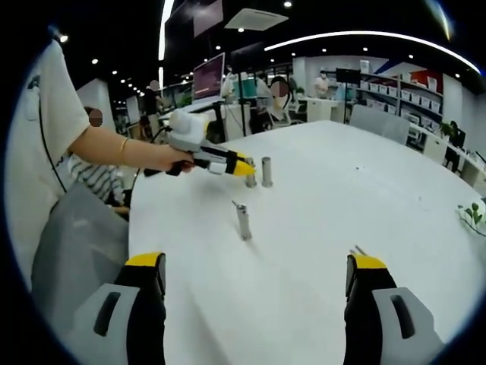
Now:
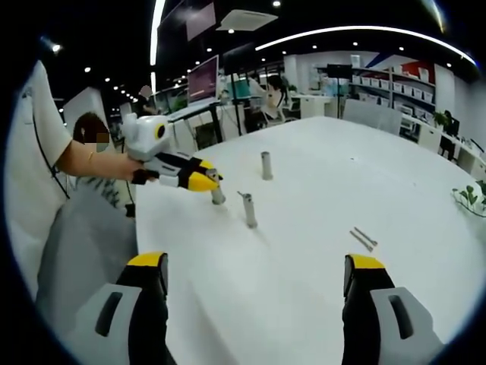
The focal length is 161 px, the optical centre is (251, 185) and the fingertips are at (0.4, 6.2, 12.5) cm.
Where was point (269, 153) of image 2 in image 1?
[270, 159]
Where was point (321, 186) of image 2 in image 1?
[323, 197]
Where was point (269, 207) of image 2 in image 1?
[266, 217]
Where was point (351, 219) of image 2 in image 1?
[352, 234]
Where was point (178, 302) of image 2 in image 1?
[176, 303]
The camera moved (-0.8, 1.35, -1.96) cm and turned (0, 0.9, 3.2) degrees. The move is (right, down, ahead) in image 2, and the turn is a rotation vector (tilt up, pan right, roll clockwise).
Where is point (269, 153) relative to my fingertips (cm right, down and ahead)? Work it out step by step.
Same point in image 1: (270, 159)
Lens distortion: small
With the camera's turn undone = (270, 159) rotated by (0, -0.9, -3.2) degrees = (266, 158)
Parallax in y = 158 - 153 = 5 px, too small to triangulate
Depth ≈ 35.1 cm
Right of the camera = (x - centre x) * depth / focal length = (269 - 251) * 35.1 / 161 = 3.9 cm
Down from the camera = (y - centre y) * depth / focal length = (153 - 185) * 35.1 / 161 = -7.0 cm
Offset = (right, down, depth) - fingertips = (3.9, -7.0, 35.1) - (0.4, 6.2, 12.5) = (3.5, -13.2, 22.6) cm
Would closing now pinch that exact spot? no
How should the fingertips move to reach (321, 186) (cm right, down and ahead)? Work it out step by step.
Same point in image 1: (323, 197)
Lens distortion: small
With the camera's turn undone = (323, 197) rotated by (0, -0.9, -3.2) degrees = (321, 193)
Parallax in y = 193 - 186 = 7 px, too small to triangulate
Depth ≈ 33.2 cm
Right of the camera ≈ 15.5 cm
Down from the camera ≈ 0.2 cm
Offset = (right, down, depth) - fingertips = (15.5, 0.2, 33.2) - (0.4, 6.2, 12.5) = (15.1, -6.0, 20.7) cm
Would closing now pinch that exact spot? no
